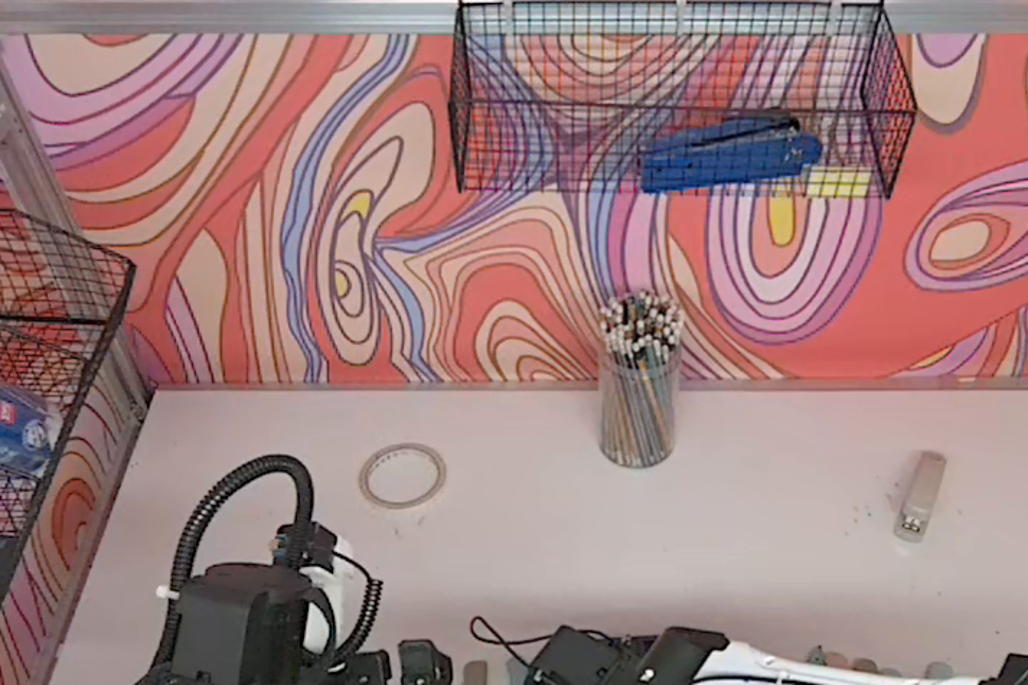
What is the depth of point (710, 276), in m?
1.162
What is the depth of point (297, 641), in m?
0.573
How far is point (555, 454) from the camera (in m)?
1.168
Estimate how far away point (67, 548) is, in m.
1.102
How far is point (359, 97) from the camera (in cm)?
99.8
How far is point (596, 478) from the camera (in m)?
1.162
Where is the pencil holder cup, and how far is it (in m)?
(639, 335), 1.025 m
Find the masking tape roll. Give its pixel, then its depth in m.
(392, 446), 1.174 m
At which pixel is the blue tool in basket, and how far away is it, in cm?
(738, 150), 83.3 cm
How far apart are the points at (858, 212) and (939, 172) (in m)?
0.088
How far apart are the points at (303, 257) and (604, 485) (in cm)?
40.7
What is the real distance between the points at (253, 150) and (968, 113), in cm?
69.9
